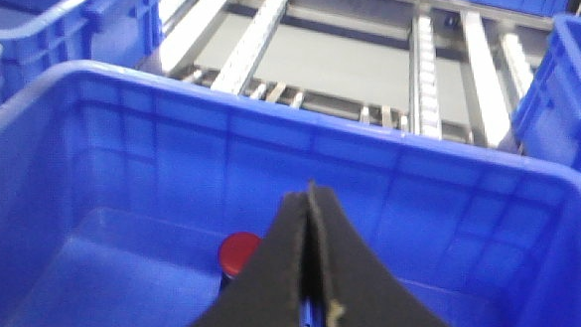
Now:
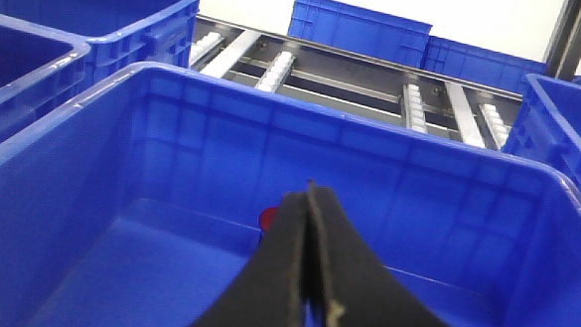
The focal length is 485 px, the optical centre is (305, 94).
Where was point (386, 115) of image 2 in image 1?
[392, 54]
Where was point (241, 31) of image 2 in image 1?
out of view
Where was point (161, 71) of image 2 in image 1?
[90, 73]
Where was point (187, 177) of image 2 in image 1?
[144, 185]
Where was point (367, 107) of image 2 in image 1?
[372, 46]
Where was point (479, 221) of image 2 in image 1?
[484, 230]
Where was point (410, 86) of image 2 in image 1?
[421, 20]
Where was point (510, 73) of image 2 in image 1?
out of view
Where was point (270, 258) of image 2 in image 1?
on the gripper
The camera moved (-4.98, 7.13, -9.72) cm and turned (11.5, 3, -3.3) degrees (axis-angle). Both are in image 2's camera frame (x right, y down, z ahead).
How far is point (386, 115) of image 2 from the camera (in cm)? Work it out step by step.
Match in image 1: (392, 54)
Lens distortion: small
With the camera's turn undone = (392, 54) rotated by (-11.5, -3, 3.3) degrees = (366, 156)
Disparity in y = 156 - 115 = 41 px
Pixels from centre = 156 - 94 = 62 px
Depth = (focal length * move down - pixels from centre * move ahead) / disparity = (485 * 7.13 - 62 * (-9.72)) / 41 = (3458.05 - (-602.64)) / 41 = 4060.69 / 41 = 99.0 cm
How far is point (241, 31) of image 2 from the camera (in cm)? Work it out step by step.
Match in image 1: out of view, so can't triangulate
Estimated depth ≈ 101.6 cm
